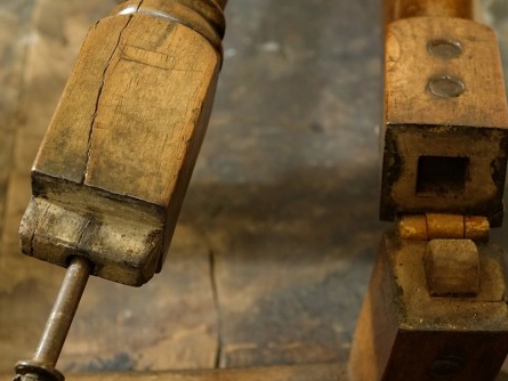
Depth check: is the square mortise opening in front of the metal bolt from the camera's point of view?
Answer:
No.
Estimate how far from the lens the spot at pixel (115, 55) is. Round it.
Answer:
48 cm.
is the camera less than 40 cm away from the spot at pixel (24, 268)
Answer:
No.
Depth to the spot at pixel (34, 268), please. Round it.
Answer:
69 cm.
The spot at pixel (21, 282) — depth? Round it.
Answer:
68 cm.
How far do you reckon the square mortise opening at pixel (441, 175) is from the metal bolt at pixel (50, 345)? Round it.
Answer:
18 cm.
